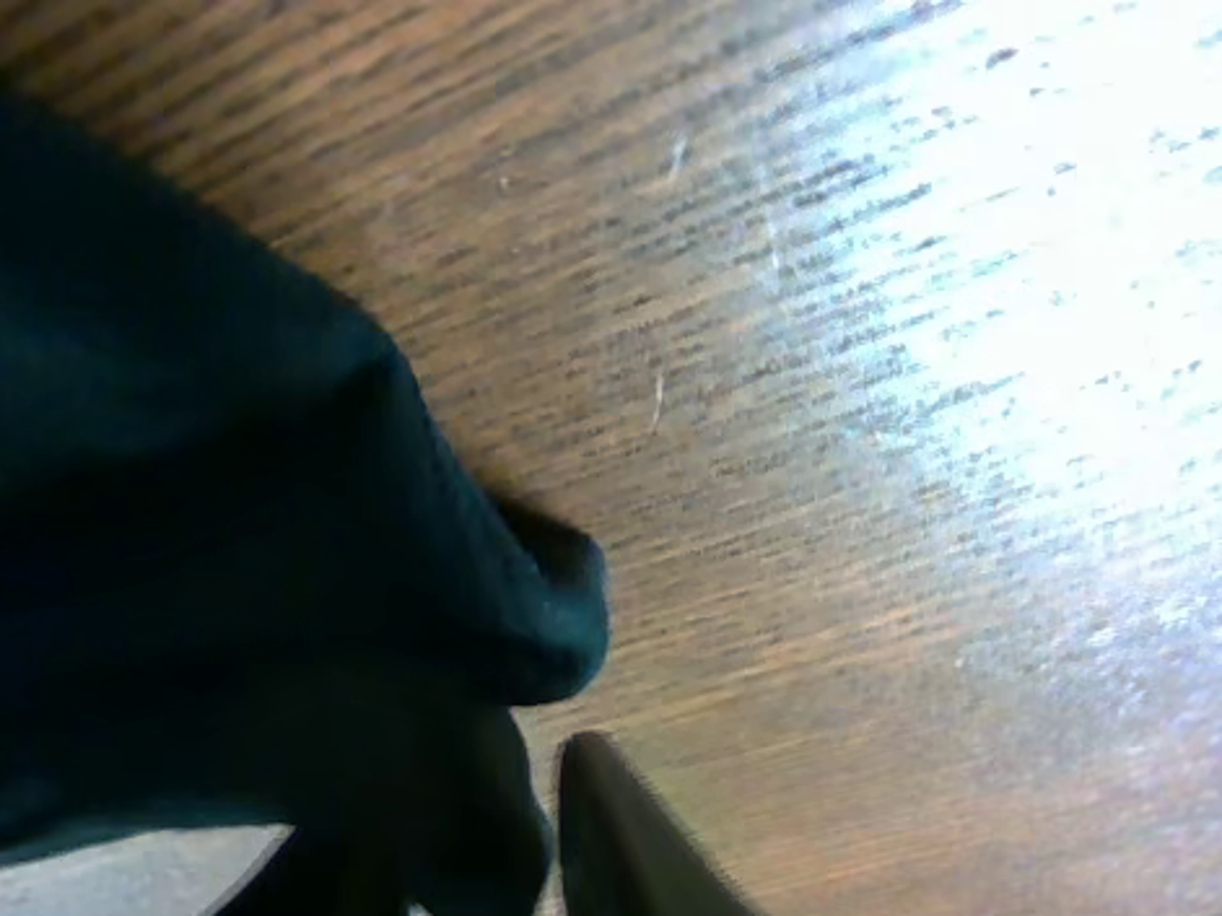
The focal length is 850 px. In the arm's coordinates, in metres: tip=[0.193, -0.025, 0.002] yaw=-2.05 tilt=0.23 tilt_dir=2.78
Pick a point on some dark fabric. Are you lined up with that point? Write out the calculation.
Dark fabric: at (107, 585)
Where the gripper would land: (485, 731)
Error right in the picture ≈ -0.040 m
Error up in the picture ≈ 0.021 m
Picture right, in the arm's axes = (cos(yaw), sin(yaw)) = (cos(-2.05), sin(-2.05)) = (-0.461, -0.887)
Picture up, in the arm's axes = (-sin(yaw), cos(yaw)) = (0.887, -0.461)
Move = error right × picture right + error up × picture up = -0.040 × (-0.461, -0.887) + 0.021 × (0.887, -0.461) = (0.037, 0.026) m
Target = tip + move = (0.193, -0.025) + (0.037, 0.026) = (0.230, 0.001) m
Length of the move = √(0.037² + 0.026²) = 0.045 m
Lined up (within 0.02 m)? 0.045 ≥ 0.02, so no
